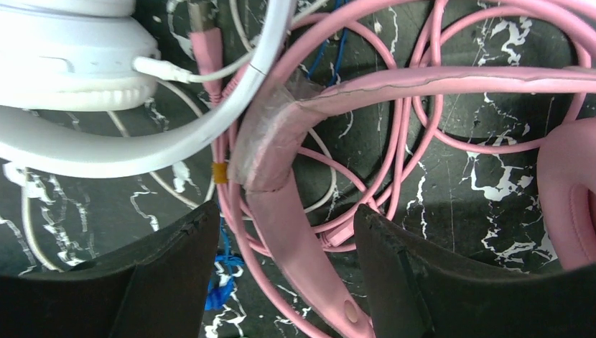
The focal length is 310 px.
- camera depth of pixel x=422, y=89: 11.0 centimeters
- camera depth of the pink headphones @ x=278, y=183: 14.4 centimeters
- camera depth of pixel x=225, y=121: 12.3 centimeters
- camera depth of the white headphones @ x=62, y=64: 10.4 centimeters
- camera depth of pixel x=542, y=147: 14.8 centimeters
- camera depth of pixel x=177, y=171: 19.9 centimeters
